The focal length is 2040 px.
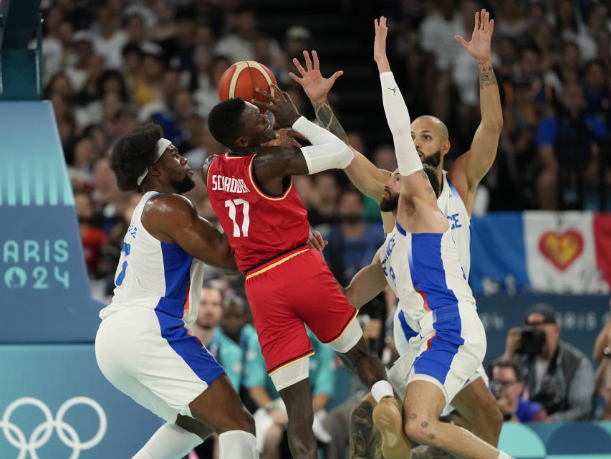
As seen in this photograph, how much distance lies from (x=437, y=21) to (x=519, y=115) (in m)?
3.00

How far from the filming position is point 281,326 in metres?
11.6

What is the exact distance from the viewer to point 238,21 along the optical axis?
27419 mm

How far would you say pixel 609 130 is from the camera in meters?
25.6

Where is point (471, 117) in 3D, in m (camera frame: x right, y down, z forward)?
(2.14, -1.43, 26.27)

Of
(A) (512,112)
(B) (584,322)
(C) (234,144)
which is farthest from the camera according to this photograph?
(A) (512,112)

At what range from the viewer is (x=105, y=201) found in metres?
21.6

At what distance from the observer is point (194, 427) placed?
40.4 ft

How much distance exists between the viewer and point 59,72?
24428 mm

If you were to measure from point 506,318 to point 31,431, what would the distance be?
29.0 ft

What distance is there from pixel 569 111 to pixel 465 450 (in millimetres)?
14010

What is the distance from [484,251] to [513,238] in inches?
14.2

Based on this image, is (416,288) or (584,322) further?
(584,322)

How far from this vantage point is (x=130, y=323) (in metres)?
11.5

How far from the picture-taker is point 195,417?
1151cm

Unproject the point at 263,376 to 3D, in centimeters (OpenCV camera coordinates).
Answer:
(-37, 131, 1809)

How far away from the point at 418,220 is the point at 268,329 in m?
1.19

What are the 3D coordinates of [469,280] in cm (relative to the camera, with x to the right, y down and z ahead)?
(172, 54, 2144)

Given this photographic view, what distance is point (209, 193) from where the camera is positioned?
38.9ft

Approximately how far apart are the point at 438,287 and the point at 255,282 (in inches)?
45.6

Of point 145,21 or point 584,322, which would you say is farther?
point 145,21

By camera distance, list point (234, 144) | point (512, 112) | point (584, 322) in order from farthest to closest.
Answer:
point (512, 112)
point (584, 322)
point (234, 144)

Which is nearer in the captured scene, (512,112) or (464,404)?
(464,404)
